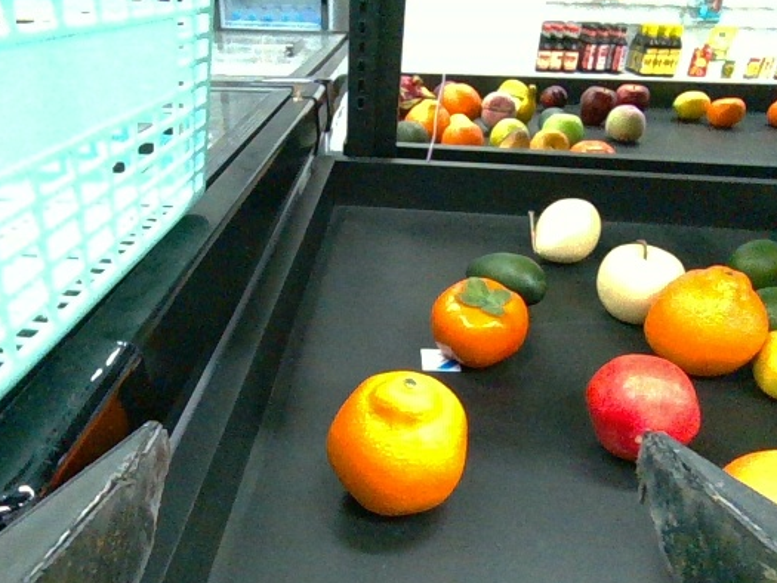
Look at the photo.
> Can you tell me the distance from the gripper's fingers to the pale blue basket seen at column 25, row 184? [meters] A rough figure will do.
About 0.21 m.
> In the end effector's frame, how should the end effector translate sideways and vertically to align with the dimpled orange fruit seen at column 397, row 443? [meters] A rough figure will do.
Move the gripper 0.02 m right and 0.19 m down.
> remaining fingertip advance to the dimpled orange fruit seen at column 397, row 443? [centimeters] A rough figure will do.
22 cm in the pointing direction.
